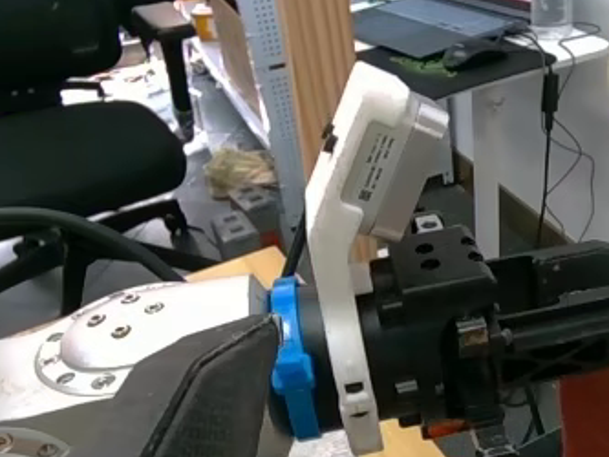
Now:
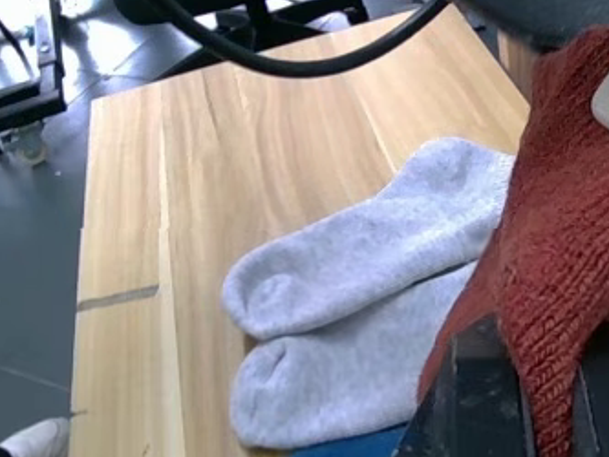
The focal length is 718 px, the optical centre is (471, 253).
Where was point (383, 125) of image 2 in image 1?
hidden
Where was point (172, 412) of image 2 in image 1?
out of view
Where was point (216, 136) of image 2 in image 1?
hidden
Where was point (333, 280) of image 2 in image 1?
out of view
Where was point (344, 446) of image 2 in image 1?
out of view
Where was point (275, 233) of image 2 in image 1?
out of view
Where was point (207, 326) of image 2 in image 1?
out of view
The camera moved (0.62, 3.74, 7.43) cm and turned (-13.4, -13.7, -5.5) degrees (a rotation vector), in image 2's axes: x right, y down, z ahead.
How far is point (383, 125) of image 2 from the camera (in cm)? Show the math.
Match in image 1: hidden, so can't triangulate
Estimated depth ~ 48.8 cm
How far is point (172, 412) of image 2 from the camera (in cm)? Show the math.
Match in image 1: out of view, so can't triangulate
Estimated depth ~ 33.6 cm
